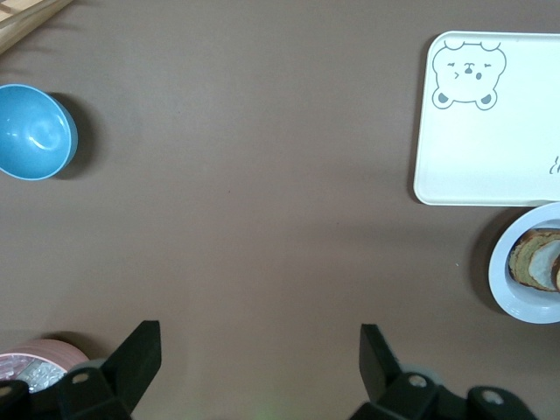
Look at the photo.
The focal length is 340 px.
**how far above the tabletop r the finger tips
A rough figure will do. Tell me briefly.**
The drop is 41 centimeters.

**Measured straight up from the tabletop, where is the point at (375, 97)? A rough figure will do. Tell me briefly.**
Its height is 0 centimeters.

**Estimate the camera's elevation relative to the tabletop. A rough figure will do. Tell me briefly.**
The camera is at 56 centimeters.

